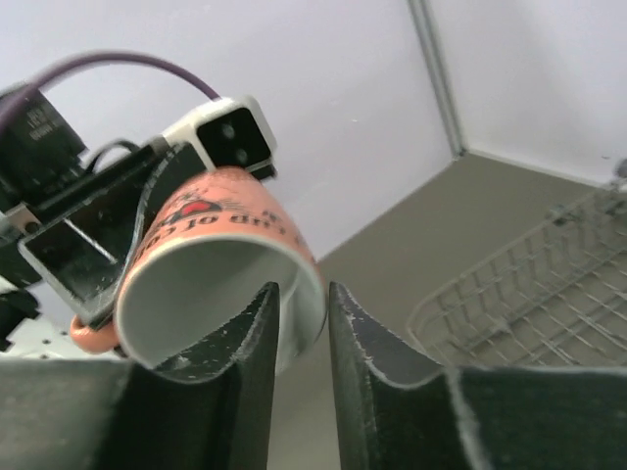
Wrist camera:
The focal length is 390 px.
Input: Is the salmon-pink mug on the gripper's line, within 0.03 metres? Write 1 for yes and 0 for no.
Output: 0
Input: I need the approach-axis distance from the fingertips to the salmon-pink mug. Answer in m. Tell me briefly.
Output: Approximately 0.007 metres.
